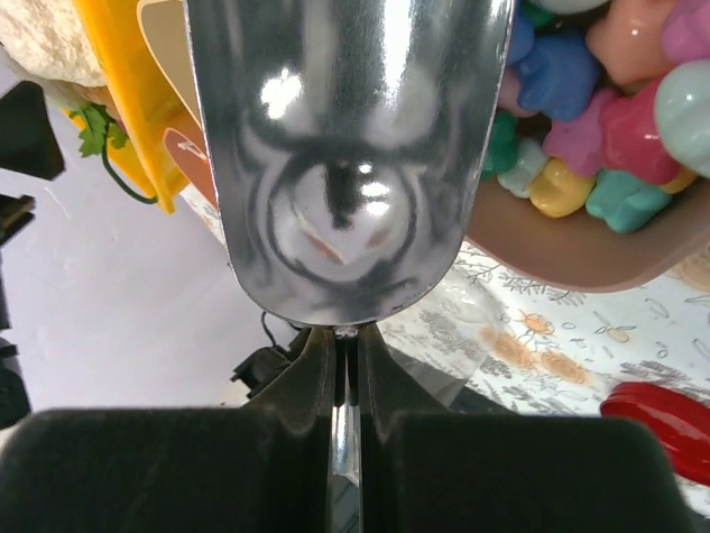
In the comparison between the point at (163, 95) and the point at (407, 24), the closer to the camera is the point at (407, 24).
Looking through the camera, the shiny metal scoop near (349, 143) is about 88 millimeters away.
The direct distance between the point at (109, 42) and the shiny metal scoop near (349, 143) works out to 202 millimeters.
